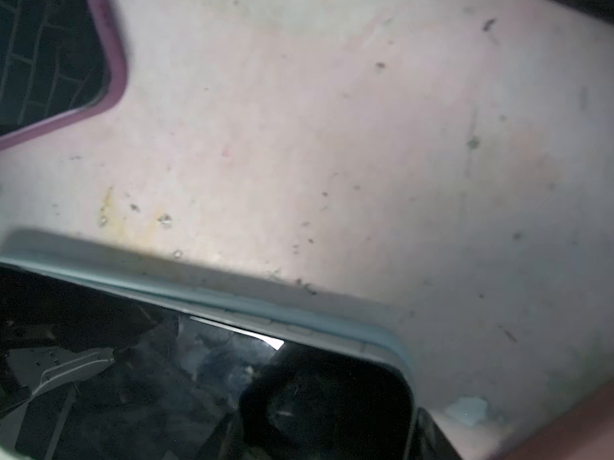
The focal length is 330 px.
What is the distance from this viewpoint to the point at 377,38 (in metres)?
0.088

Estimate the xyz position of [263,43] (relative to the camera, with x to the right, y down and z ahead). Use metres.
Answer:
(-0.012, -0.048, 0.094)

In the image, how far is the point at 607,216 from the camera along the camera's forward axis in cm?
8.3

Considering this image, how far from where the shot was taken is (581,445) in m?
0.090

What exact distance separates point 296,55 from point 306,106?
0.013 meters

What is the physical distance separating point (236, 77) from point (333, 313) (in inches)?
2.80

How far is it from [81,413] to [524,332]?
142 millimetres

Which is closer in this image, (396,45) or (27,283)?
(396,45)

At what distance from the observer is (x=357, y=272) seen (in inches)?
3.90

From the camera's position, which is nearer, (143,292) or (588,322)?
(588,322)

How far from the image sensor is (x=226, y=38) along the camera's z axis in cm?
9.6

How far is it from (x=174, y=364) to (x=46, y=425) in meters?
0.056

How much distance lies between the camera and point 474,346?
0.312 feet

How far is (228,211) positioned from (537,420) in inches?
4.30

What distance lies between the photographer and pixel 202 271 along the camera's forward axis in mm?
110

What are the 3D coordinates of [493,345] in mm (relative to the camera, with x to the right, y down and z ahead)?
(54, 31, 94)

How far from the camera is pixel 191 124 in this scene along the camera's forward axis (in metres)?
0.102

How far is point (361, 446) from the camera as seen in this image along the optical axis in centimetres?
9.2

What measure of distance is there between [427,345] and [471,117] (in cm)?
6.2

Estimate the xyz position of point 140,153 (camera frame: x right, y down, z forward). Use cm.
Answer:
(-5.2, -2.2, 10.8)
